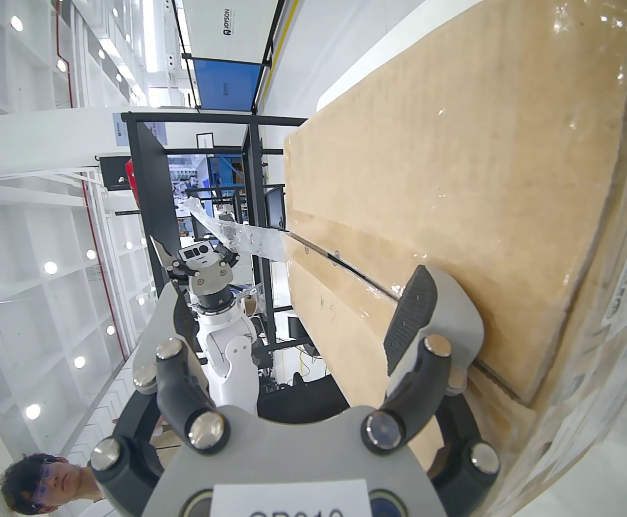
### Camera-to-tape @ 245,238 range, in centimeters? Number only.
37.5

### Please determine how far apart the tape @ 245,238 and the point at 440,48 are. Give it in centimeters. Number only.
32.7

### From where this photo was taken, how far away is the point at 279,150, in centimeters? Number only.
107.0

